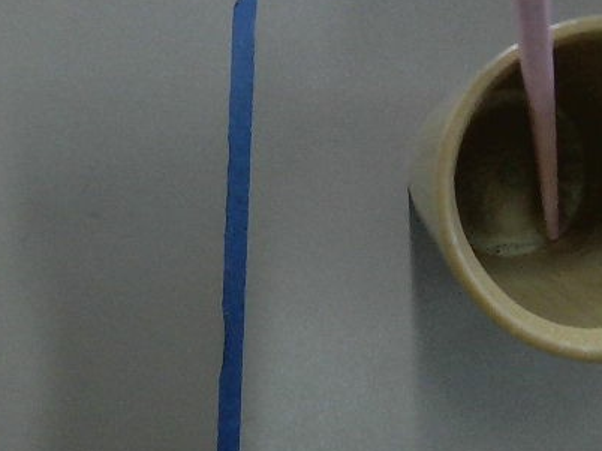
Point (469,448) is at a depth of 299 mm.
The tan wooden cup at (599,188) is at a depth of 261 mm.
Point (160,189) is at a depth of 301 mm.
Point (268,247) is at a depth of 299 mm.
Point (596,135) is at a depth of 257 mm.
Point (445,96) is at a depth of 285 mm.
